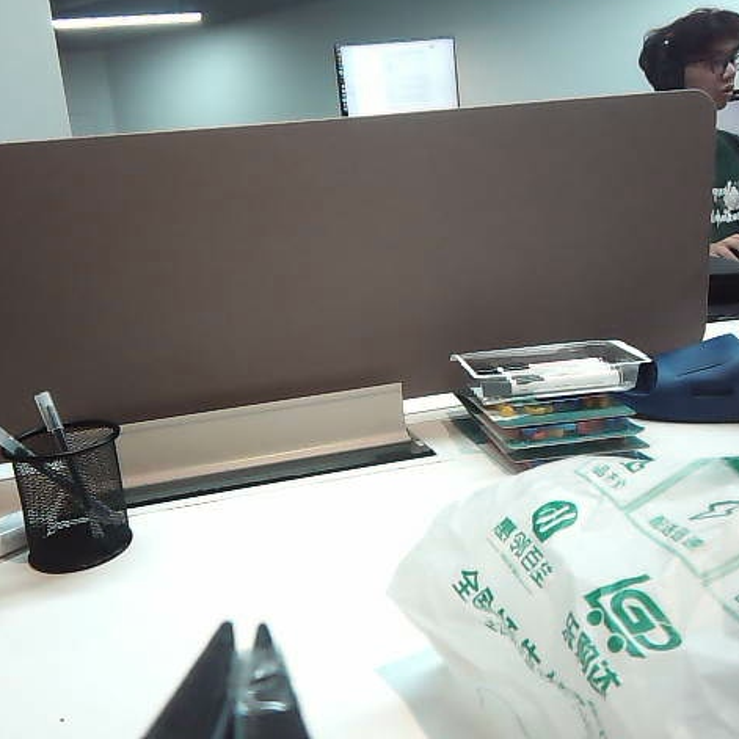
How far should the hand move laterally to line up with the bag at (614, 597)?
Right by 0.116 m.
Find the distance between the bag and the camera.
Approximately 0.255 m.
